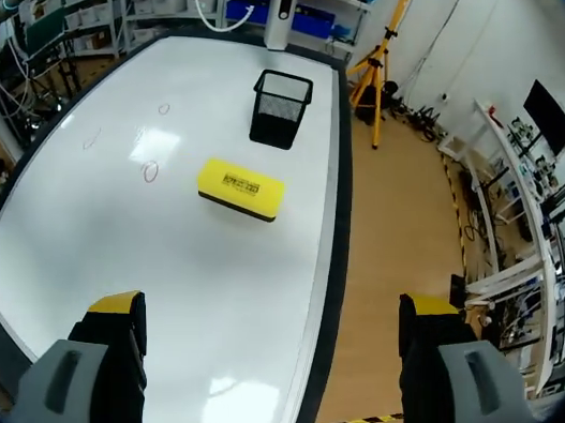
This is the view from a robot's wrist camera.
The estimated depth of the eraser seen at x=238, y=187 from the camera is 28 cm.
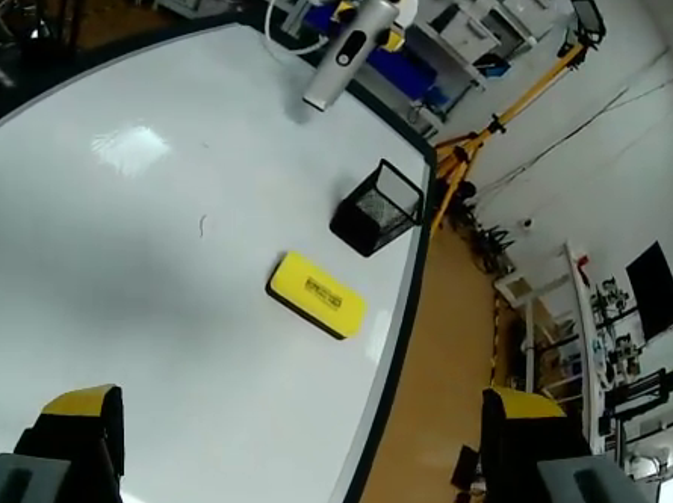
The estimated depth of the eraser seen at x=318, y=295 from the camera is 33 cm.
